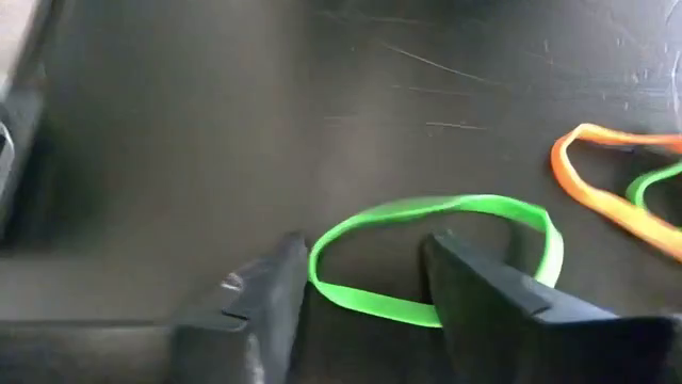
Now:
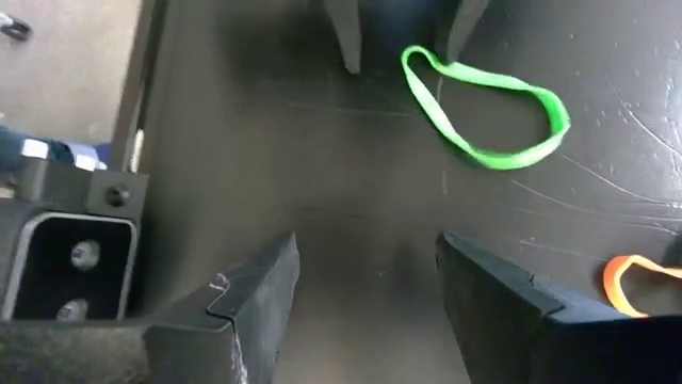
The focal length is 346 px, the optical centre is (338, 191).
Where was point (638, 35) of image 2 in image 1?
out of view
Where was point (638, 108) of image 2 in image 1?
out of view
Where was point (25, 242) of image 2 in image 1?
out of view
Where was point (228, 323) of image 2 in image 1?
on the gripper
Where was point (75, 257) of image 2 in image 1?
out of view
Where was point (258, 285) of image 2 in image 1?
on the gripper
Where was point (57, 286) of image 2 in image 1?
moved
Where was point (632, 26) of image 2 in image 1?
out of view
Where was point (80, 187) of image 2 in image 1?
out of view
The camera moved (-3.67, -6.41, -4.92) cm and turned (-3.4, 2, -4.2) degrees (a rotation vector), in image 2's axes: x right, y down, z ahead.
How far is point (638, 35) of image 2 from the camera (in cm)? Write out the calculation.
Match in image 1: out of view, so can't triangulate
Estimated depth ≈ 15.3 cm
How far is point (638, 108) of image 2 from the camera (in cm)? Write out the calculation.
Match in image 1: out of view, so can't triangulate
Estimated depth ≈ 14.8 cm
